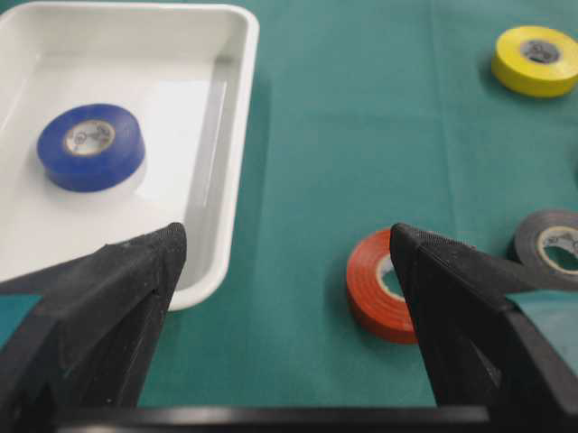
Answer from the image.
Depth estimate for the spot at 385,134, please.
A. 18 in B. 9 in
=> A
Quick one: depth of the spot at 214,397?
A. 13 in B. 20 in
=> A
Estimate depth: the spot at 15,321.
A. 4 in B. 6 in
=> A
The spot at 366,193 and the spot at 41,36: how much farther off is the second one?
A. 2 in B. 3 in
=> B
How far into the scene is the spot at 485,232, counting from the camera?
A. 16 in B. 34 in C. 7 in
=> A
